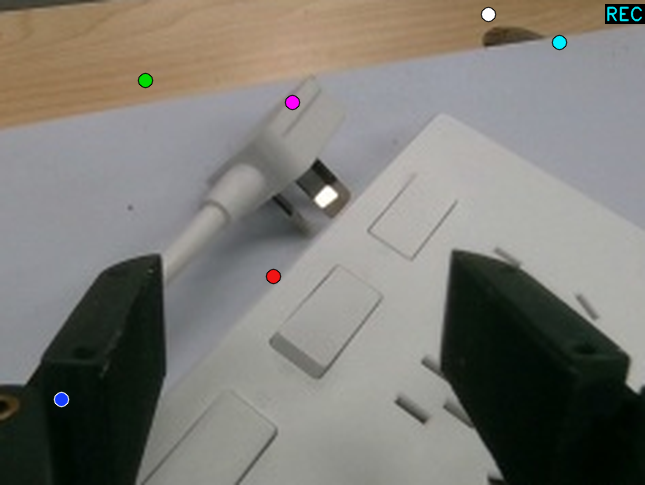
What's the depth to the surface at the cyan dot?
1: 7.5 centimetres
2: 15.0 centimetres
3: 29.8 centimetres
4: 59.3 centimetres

3: 29.8 centimetres

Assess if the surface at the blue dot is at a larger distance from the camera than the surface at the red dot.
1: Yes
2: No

2: No

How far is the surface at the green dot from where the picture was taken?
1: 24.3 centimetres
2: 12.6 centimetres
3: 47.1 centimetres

1: 24.3 centimetres

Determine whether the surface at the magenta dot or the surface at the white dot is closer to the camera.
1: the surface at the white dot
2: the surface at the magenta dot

2: the surface at the magenta dot

